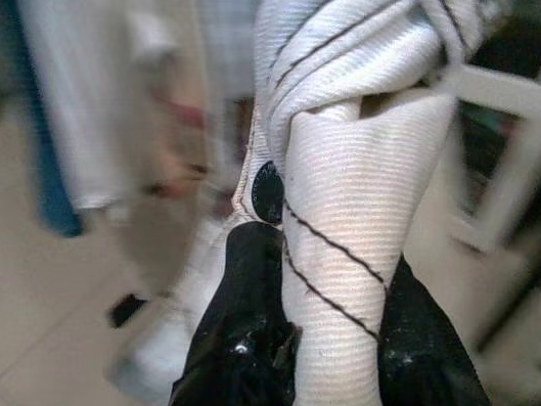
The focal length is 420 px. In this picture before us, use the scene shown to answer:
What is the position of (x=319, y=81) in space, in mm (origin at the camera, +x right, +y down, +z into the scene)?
(7, -18, 60)

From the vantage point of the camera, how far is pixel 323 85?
60mm

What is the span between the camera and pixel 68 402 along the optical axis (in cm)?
81.6

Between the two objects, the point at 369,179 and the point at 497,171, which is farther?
the point at 497,171

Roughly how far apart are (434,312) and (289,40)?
0.049 metres

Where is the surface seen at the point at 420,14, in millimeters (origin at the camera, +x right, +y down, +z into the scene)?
(22, -28, 59)

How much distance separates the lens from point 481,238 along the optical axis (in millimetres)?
907

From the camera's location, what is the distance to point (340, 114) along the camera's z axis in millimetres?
60

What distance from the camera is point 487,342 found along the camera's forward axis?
2.718ft

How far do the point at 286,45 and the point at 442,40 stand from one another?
24 mm

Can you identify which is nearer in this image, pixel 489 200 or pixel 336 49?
pixel 336 49

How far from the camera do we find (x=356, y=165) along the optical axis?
57 millimetres

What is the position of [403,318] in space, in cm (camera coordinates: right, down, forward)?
(1.9, 1.6, 5.7)

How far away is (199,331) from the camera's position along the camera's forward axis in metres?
0.066

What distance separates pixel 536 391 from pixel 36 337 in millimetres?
1037

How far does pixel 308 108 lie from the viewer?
6.2 cm

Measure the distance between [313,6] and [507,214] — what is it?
916 millimetres

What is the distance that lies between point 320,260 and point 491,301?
3.169 feet

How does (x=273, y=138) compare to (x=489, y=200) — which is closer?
(x=273, y=138)

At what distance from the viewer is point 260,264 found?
2.64 inches

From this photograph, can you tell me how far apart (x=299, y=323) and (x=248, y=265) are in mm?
15
